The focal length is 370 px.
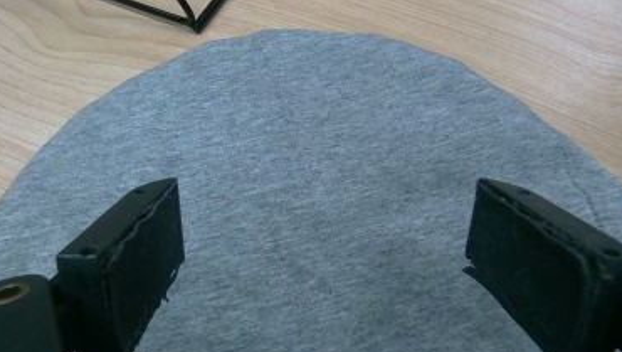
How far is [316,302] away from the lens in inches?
4.69

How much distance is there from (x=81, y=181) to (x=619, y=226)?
19.4 centimetres

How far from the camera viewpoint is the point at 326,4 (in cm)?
18.3

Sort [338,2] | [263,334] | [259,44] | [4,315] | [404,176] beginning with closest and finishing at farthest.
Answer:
[4,315], [263,334], [404,176], [259,44], [338,2]

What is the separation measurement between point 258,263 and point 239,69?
3.26 inches

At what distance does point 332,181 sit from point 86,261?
0.091 metres

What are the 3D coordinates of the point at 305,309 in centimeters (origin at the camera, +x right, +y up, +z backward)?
(-0.2, -4.3, -11.8)

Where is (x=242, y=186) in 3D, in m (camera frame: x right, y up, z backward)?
(-0.025, -0.004, -0.135)

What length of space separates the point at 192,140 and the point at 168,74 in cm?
3.4

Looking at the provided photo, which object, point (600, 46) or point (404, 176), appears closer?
point (404, 176)

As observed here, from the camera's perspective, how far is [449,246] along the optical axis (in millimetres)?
129

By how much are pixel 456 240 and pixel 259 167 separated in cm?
7.5

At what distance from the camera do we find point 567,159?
14.2 centimetres

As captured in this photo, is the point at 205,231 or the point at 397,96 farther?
the point at 397,96

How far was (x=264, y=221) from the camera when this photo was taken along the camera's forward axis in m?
0.130

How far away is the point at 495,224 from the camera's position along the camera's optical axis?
88 mm

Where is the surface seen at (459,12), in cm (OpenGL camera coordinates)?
(7.3, 8.1, -18.3)

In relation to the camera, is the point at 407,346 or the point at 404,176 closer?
the point at 407,346

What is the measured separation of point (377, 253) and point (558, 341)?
0.061 m

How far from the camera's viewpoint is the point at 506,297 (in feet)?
0.281

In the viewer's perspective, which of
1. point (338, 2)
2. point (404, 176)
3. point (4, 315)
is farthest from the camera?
point (338, 2)

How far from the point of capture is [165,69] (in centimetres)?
15.4

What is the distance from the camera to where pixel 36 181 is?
0.128m
